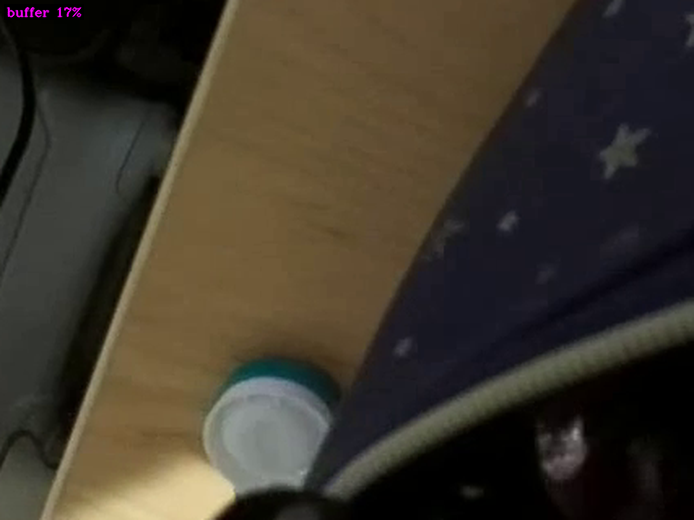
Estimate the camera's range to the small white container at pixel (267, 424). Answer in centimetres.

around 25.9 cm

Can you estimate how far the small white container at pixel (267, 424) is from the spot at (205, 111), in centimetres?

around 6.9 cm

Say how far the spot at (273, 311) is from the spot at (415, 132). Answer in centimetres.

around 5.3 cm

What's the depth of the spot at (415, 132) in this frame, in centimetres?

around 23.5 cm

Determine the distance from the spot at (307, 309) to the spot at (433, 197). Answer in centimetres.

around 3.9 cm

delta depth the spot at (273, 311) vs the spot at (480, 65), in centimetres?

around 3.4 cm

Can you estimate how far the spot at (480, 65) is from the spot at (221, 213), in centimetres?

around 6.3 cm

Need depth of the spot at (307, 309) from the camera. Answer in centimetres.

around 25.9 cm

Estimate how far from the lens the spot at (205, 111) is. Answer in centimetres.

around 23.9 cm

